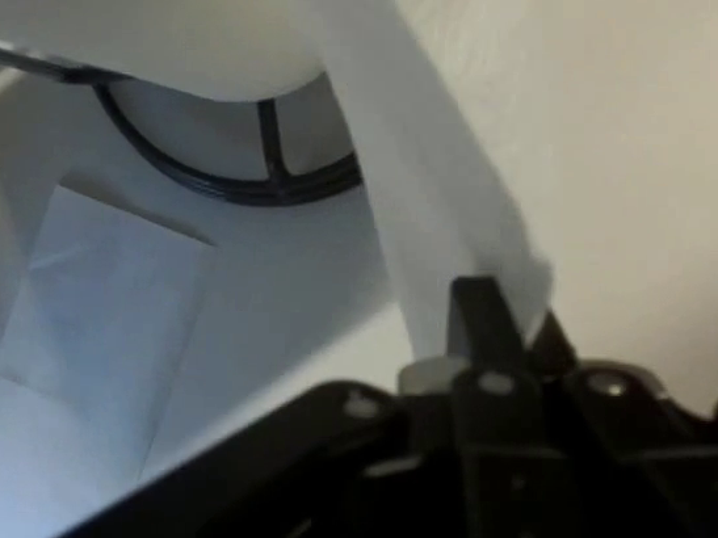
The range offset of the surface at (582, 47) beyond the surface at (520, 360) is 25.0 cm.
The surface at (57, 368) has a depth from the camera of 43.1 cm.
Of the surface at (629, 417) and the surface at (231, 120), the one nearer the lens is the surface at (629, 417).
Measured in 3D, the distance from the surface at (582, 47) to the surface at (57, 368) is 26.6 cm.
